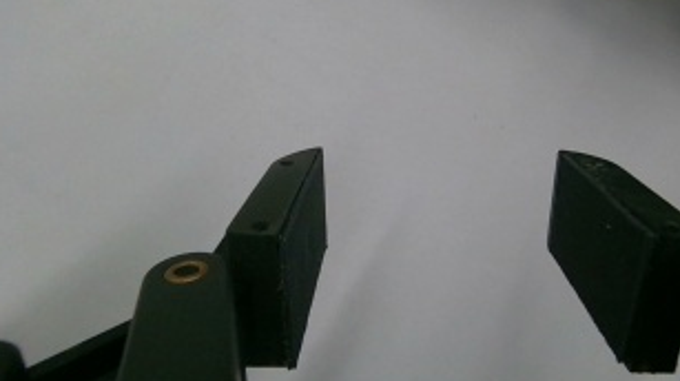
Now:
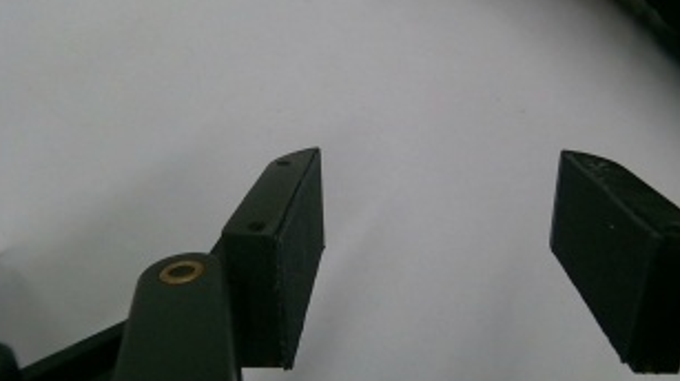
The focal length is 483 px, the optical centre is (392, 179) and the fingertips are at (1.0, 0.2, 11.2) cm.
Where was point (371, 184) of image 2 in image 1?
[369, 200]
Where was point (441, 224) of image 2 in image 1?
[442, 234]
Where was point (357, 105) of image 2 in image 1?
[350, 123]
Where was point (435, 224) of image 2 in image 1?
[435, 235]
